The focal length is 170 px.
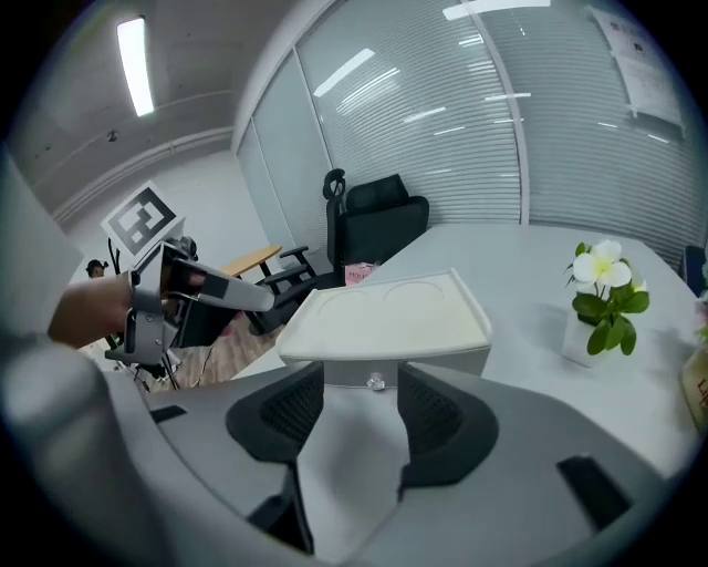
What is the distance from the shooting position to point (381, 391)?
18.0 centimetres

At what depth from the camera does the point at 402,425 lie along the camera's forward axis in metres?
0.14

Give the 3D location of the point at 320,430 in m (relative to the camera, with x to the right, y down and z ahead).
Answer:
(-0.044, 0.172, 0.152)

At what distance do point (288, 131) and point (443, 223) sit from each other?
4.935ft

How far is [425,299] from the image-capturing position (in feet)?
0.68

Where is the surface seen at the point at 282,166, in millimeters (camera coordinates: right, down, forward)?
(-771, -1167, 1426)

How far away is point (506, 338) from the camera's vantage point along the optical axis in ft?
0.61

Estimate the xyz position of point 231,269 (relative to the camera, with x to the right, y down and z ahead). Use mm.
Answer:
(-1153, -104, 1311)

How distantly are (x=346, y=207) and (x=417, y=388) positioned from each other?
0.99 metres

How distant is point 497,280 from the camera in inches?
11.61

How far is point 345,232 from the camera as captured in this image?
96.2 cm

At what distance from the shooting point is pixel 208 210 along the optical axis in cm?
203.0

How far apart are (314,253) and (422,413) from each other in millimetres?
1867

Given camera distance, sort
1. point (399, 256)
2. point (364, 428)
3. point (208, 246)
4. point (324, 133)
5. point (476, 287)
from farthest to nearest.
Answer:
point (208, 246)
point (324, 133)
point (399, 256)
point (476, 287)
point (364, 428)

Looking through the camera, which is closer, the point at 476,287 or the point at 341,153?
the point at 476,287

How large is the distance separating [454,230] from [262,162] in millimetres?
2238

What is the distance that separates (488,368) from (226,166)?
11.984 feet

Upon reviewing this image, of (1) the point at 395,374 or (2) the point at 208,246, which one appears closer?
(1) the point at 395,374

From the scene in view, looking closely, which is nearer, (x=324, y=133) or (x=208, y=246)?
(x=324, y=133)

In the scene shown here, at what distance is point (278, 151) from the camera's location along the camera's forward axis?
134.3 cm

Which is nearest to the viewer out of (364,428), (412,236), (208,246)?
(364,428)

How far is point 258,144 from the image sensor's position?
151.1 cm

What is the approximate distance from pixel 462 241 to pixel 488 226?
0.734ft
